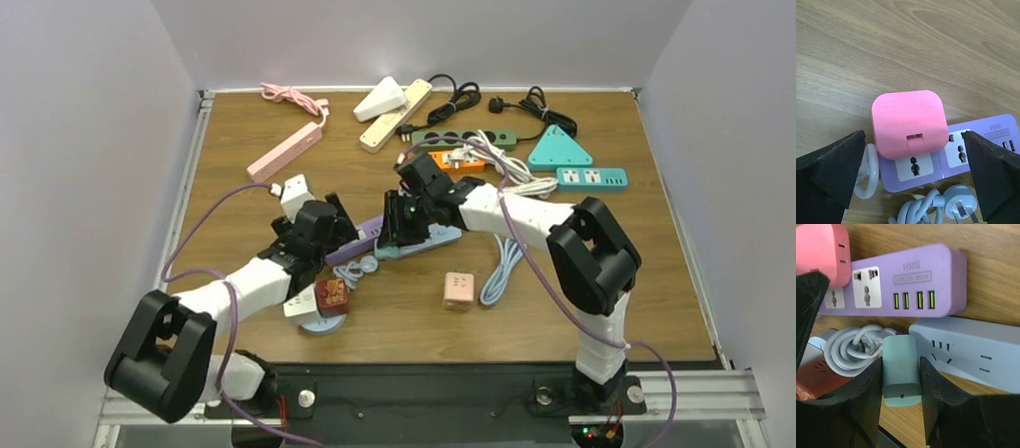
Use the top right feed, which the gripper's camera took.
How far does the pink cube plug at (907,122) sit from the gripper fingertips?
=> 0.013 m
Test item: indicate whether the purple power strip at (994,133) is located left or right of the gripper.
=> right
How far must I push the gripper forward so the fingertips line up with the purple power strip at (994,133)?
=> 0.026 m
